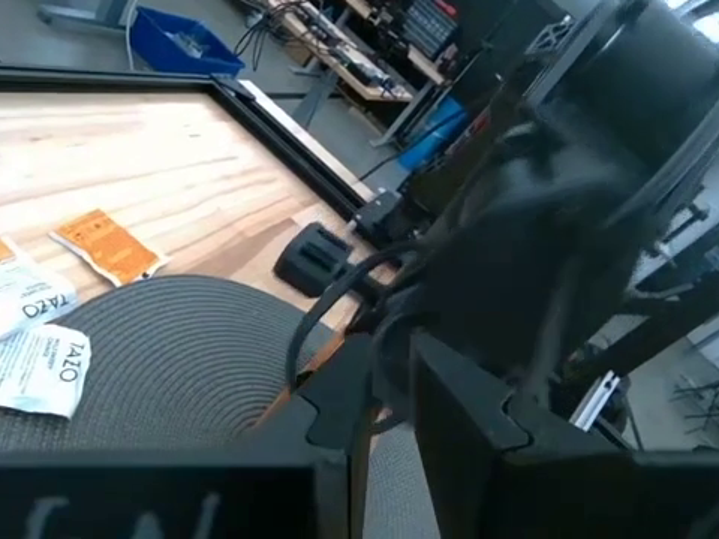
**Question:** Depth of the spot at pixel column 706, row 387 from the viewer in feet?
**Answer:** 15.9

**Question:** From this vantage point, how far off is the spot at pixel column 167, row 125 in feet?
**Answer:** 2.0

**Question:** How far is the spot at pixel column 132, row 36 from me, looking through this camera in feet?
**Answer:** 8.7

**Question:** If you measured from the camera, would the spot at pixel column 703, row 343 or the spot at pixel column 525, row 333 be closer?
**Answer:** spot at pixel column 525, row 333

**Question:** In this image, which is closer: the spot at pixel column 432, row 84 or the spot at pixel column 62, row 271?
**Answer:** spot at pixel column 62, row 271

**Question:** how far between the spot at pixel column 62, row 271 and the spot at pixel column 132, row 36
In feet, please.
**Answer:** 9.3

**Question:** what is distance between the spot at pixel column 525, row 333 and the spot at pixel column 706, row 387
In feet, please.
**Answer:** 19.3

